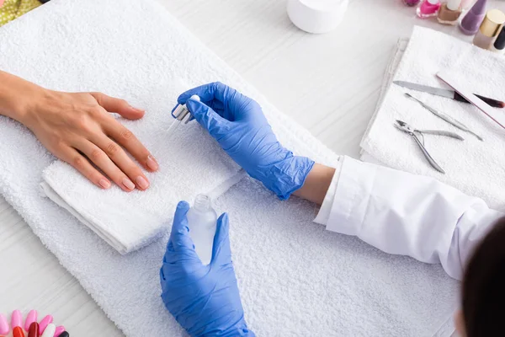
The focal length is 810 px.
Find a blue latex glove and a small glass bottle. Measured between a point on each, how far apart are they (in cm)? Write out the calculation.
Blue latex glove: at (247, 137), depth ≈ 98.9 cm
Small glass bottle: at (202, 227), depth ≈ 94.5 cm
Difference across the image ≈ 11.8 cm
Depth difference = 98.9 - 94.5 = 4.4 cm
Straight-line distance = √(difference across the image² + depth difference²) = √(11.8² + 4.4²) = 12.6 cm
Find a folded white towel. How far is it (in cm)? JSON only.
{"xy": [168, 183], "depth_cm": 98.9}
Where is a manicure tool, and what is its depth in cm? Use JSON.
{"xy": [445, 117], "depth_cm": 110.2}
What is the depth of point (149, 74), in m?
1.09
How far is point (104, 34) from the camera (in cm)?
112.5
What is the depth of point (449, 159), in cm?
106.9
